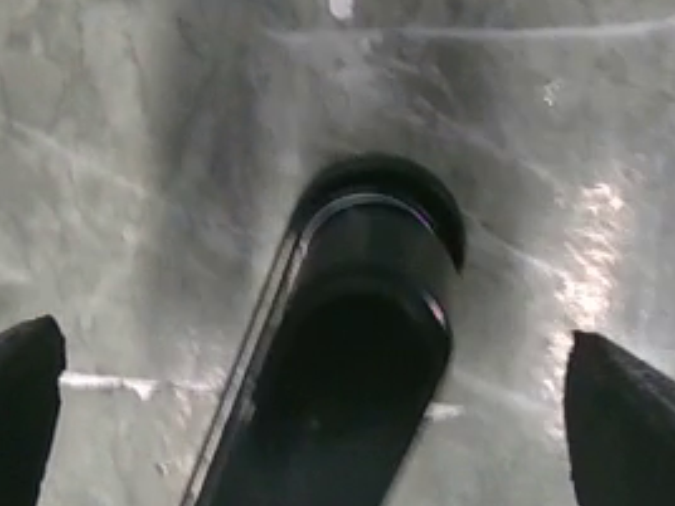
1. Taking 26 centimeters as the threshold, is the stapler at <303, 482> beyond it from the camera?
no
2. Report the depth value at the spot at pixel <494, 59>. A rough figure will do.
around 20 centimeters
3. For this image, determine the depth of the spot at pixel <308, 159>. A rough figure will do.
around 20 centimeters
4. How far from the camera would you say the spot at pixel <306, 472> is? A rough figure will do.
around 16 centimeters
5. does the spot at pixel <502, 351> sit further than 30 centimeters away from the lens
no
